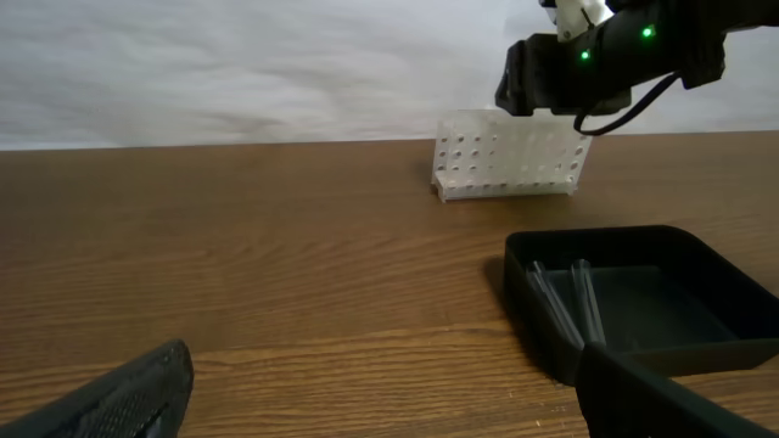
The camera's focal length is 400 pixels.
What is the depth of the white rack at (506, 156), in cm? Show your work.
Real span ≈ 18.6 cm
Opposite edges: (434, 157), (587, 148)
Apparent span = √((587 - 434)² + (157 - 148)²) = 153 px
Depth = focal length · real span / apparent span = 400 · 18.6 / 153 = 48.6 cm
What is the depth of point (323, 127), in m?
0.606
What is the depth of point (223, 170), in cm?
52.6
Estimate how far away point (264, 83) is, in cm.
55.8
